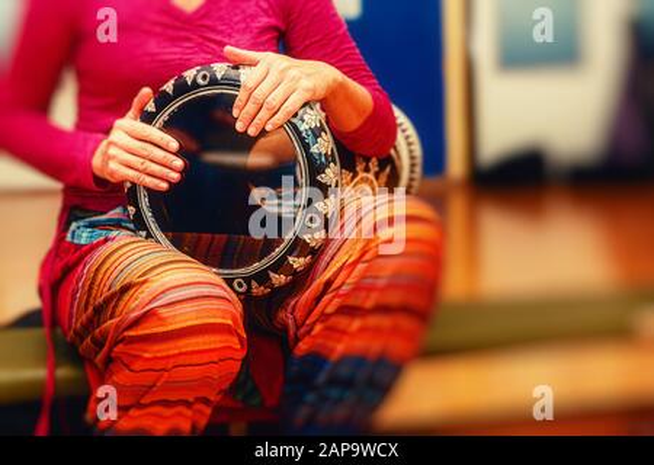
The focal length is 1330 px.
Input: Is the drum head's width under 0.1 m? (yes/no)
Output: No.
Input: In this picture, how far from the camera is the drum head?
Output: Approx. 1.57 m.
